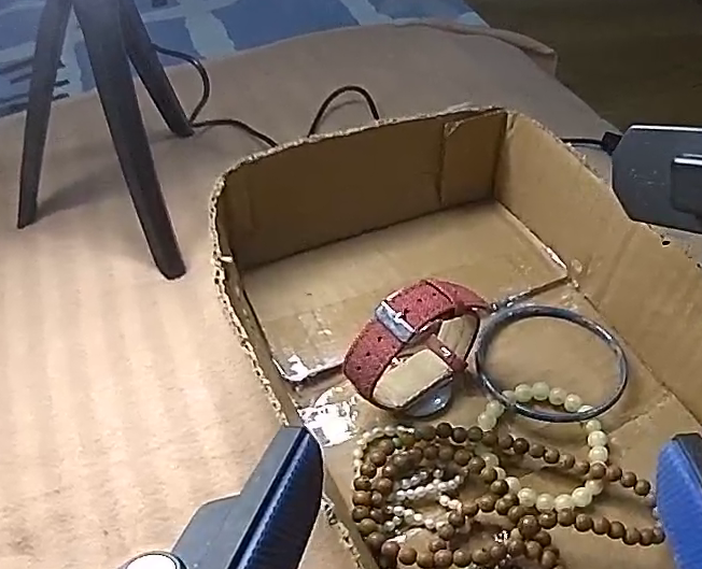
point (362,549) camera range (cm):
19.3
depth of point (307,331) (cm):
30.8
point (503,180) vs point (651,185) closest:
point (651,185)
